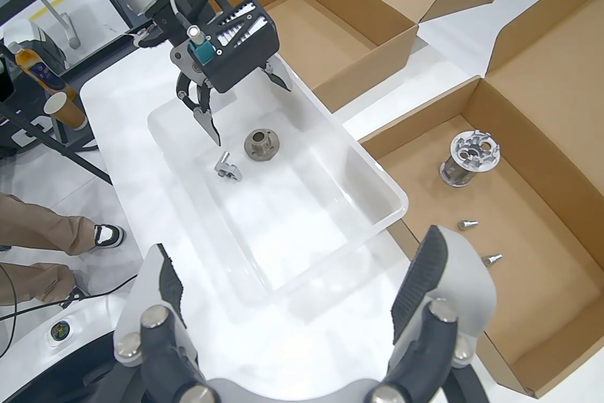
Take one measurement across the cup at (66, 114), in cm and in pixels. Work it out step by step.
Real size ≈ 12.3 cm
Endpoints: (49, 97), (81, 129)
Size in the image = √((81 − 49)² + (129 − 97)²) = 45 px
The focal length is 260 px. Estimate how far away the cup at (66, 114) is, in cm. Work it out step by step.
Distance = focal length × real size ÷ size in the image = 260 × 12.3 ÷ 45 = 71.1 cm
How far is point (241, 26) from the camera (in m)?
0.194
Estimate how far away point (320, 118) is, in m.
0.322
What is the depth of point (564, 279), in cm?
29.9
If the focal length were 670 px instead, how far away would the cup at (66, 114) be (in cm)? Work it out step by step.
Distance = focal length × real size ÷ size in the image = 670 × 12.3 ÷ 45 = 183.1 cm
